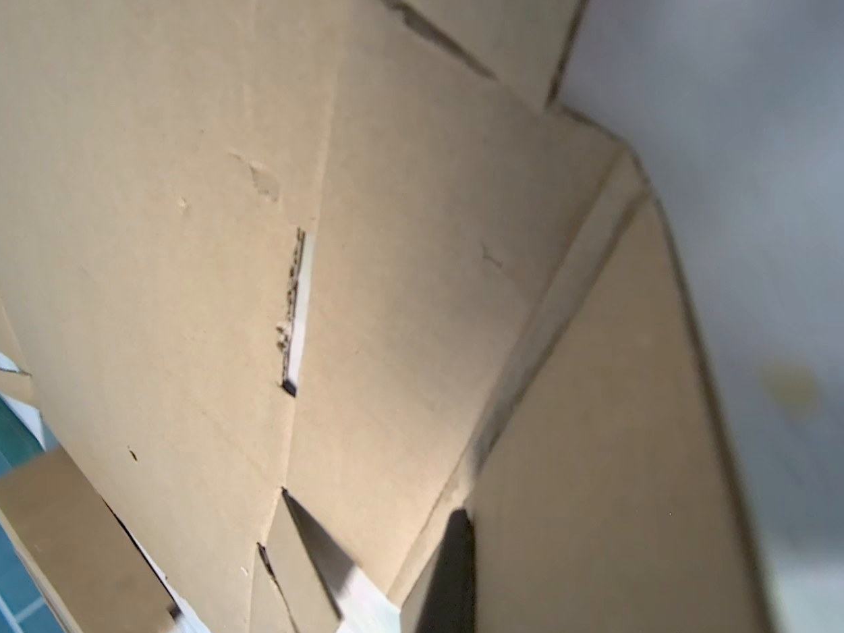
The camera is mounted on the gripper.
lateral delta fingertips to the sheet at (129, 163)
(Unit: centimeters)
About 10 centimeters to the left, I think.

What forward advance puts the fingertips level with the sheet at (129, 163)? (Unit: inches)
The sheet at (129, 163) is 3 inches ahead.

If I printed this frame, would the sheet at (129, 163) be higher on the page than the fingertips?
Yes.

